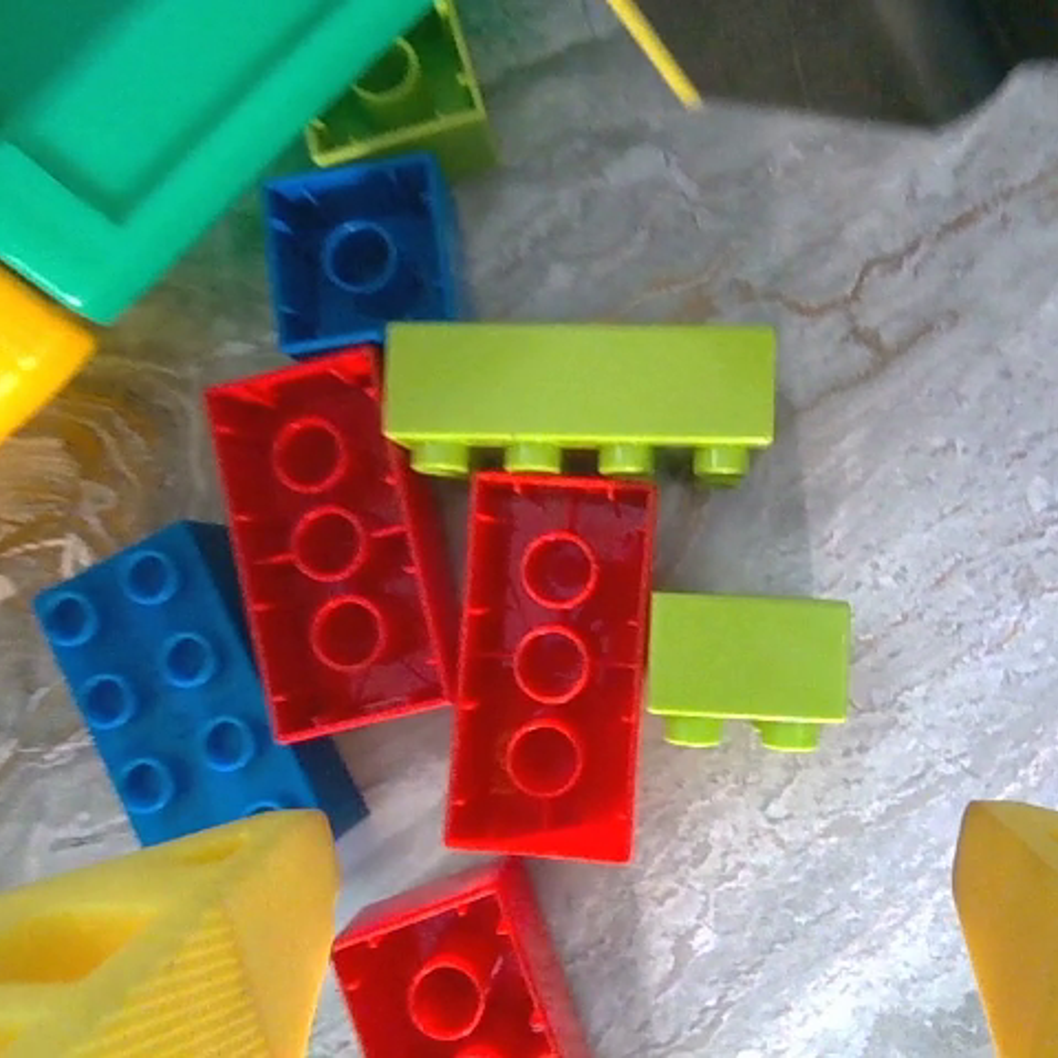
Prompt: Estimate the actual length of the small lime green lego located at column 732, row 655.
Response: Somewhere around 3.1 cm.

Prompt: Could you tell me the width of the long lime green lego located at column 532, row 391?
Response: About 2.0 cm, judging by the image.

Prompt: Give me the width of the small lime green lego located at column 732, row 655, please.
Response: 1.9 cm wide.

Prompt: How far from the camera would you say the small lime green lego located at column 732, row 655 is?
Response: I'd estimate 13.7 cm.

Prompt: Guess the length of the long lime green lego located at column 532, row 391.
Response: Estimated 6.3 cm.

